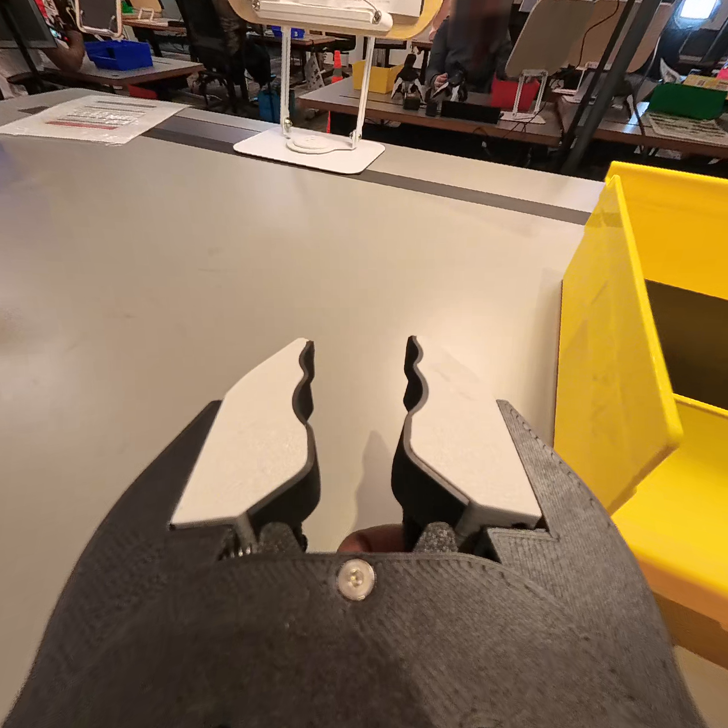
<question>Pixel [221, 448]: more than 4 inches from the lens or not? Return JSON.</question>
<answer>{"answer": false}</answer>
<question>Pixel [105, 20]: more than 200 inches from the lens or not? Return JSON.</question>
<answer>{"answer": false}</answer>
<question>Pixel [164, 557]: more than 1 inch from the lens or not? Return JSON.</question>
<answer>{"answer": true}</answer>
<question>Pixel [185, 69]: more than 140 inches from the lens or not? Return JSON.</question>
<answer>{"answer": false}</answer>
<question>Pixel [405, 391]: more than 21 inches from the lens or not? Return JSON.</question>
<answer>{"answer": false}</answer>
<question>Pixel [103, 109]: more than 10 inches from the lens or not? Return JSON.</question>
<answer>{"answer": true}</answer>
